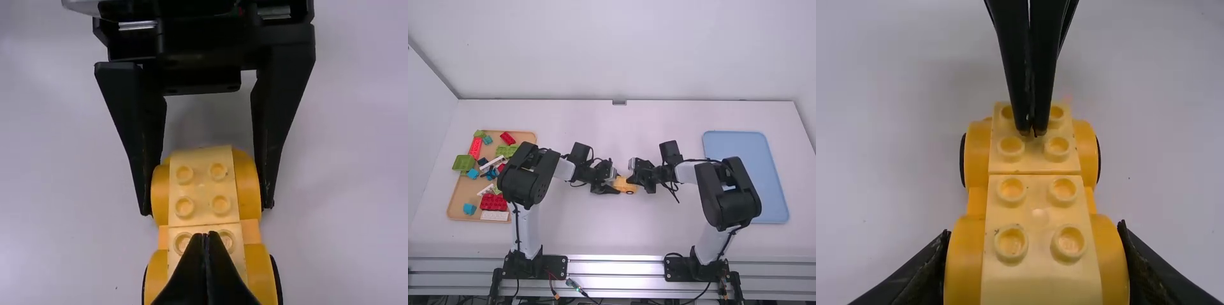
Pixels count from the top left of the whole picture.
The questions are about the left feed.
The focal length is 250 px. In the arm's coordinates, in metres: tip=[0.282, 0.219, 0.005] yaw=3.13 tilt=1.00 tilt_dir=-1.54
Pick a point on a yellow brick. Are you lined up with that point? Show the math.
Yellow brick: pixel (205, 204)
Spot straight below the gripper: (213, 263)
Error right in the picture ≈ -0.001 m
Error up in the picture ≈ 0.022 m
Picture right, in the arm's axes = (cos(yaw), sin(yaw)) = (cos(3.13), sin(3.13)) = (-1.000, 0.012)
Picture up, in the arm's axes = (-sin(yaw), cos(yaw)) = (-0.012, -1.000)
Move = error right × picture right + error up × picture up = -0.001 × (-1.000, 0.012) + 0.022 × (-0.012, -1.000) = (0.001, -0.022) m
New position = tip + move = (0.282, 0.219) + (0.001, -0.022) = (0.283, 0.197) m
Distance to move = √(0.001² + (-0.022)²) = 0.022 m
Lined up (within 0.02 m)? 0.022 ≥ 0.02, so no
